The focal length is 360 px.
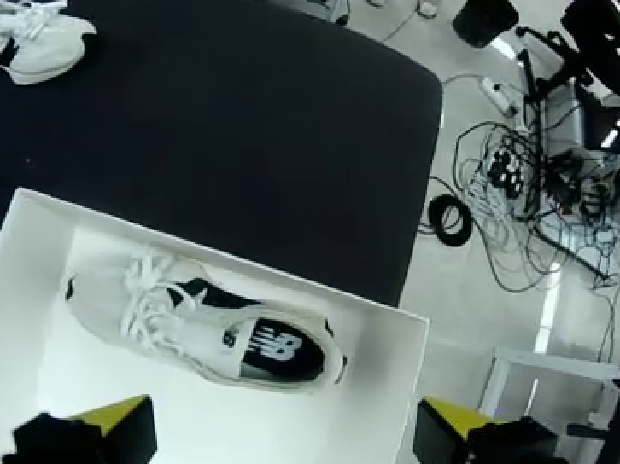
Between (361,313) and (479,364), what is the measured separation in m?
1.152

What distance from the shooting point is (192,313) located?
0.981ft

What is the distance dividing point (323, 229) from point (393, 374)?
0.188 metres

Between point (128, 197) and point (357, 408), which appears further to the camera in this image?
point (128, 197)

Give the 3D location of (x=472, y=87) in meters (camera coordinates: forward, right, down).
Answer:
(1.500, 0.775, -0.704)

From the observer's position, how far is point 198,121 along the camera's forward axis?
420 mm

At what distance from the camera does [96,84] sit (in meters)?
0.402

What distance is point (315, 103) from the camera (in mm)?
455

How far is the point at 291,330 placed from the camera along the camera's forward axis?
0.356 metres

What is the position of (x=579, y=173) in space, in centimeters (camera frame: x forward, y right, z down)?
(132.0, 126.0, -31.8)

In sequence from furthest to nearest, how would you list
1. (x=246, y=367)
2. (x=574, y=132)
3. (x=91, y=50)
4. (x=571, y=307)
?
(x=571, y=307)
(x=574, y=132)
(x=91, y=50)
(x=246, y=367)

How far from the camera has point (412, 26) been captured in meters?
1.499

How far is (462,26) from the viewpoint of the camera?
4.932 feet

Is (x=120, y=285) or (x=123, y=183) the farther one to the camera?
(x=123, y=183)

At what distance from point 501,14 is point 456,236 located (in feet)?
3.661

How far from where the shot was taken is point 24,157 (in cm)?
36.5

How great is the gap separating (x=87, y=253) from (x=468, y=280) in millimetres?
1311

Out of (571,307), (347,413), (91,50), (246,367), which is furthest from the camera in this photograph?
(571,307)

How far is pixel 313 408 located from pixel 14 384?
1.142 feet

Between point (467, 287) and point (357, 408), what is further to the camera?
point (467, 287)

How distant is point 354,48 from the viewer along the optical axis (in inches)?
19.17

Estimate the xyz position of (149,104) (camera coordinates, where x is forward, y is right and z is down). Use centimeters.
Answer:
(41.1, -20.1, -17.0)

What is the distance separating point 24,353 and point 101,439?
345mm
